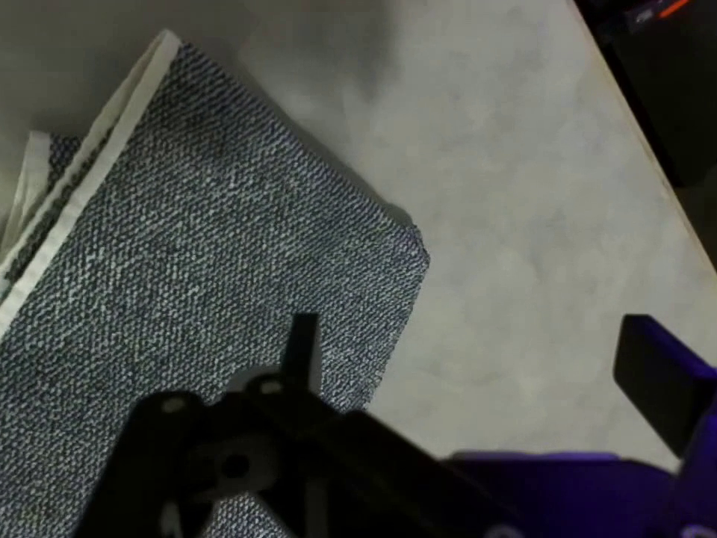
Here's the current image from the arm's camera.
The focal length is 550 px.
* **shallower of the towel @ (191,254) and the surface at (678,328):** the towel @ (191,254)
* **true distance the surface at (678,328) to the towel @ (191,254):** 449 mm
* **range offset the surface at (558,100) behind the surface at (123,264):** 116 mm
